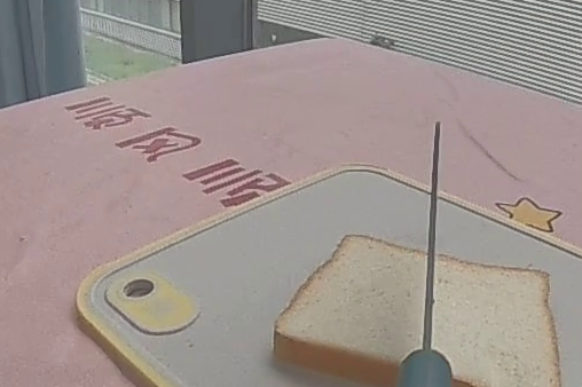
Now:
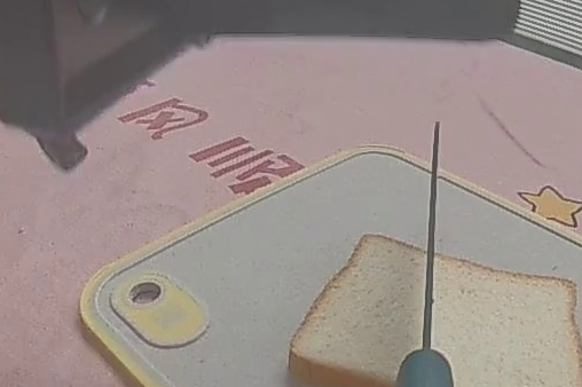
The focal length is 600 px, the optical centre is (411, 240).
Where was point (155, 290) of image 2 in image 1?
[148, 286]
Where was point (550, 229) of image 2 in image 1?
[526, 233]
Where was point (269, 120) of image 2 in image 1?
[259, 145]
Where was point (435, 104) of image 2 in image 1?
[417, 127]
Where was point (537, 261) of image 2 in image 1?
[514, 260]
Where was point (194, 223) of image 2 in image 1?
[186, 231]
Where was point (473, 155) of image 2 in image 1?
[453, 172]
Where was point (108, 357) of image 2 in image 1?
[102, 345]
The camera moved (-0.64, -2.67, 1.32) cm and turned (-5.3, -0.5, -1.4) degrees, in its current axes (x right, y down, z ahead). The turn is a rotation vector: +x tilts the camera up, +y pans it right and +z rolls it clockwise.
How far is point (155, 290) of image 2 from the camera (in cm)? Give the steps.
Same point in image 1: (148, 286)
Lens distortion: too large to triangulate
Depth by eye ~ 24.1 cm
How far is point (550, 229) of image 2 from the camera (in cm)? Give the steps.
Same point in image 1: (526, 233)
Lens distortion: small
Corrected for the turn = (526, 233) rotated by (5.3, 0.5, 1.4) degrees = (533, 180)
Parallax in y = 180 - 229 = -49 px
Pixels from centre = 180 - 240 = -60 px
Depth = (focal length * move down - pixels from centre * move ahead) / parallax = (600 * (-2.67) - (-60) * 1.32) / (-49) = (-1602 - (-79.2)) / (-49) = -1522.8 / (-49) = 31.1 cm
